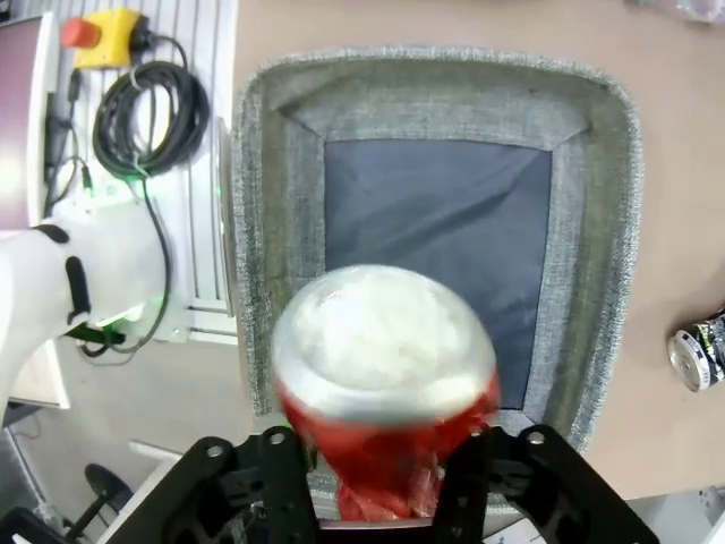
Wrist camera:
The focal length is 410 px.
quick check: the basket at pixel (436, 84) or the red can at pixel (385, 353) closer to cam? red can
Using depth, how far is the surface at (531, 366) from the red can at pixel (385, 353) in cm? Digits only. 22.6
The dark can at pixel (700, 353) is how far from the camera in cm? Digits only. 23.5
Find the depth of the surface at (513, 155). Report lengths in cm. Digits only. 25.7
